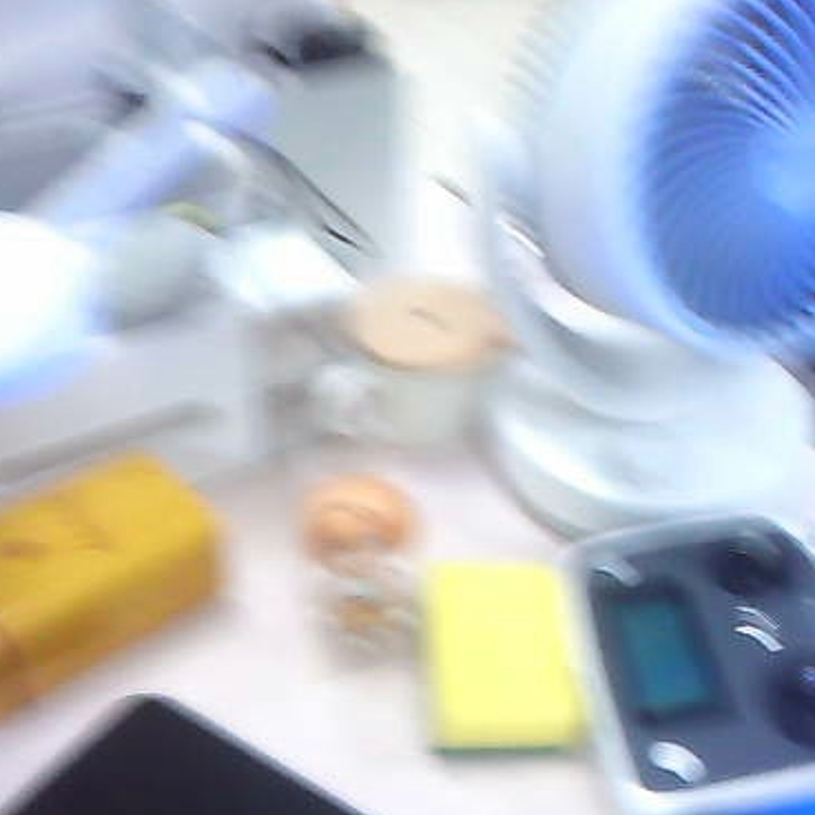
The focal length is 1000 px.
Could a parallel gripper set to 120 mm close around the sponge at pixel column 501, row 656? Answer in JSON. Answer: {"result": true}
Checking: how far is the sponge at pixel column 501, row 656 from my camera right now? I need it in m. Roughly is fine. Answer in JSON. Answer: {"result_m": 0.50}
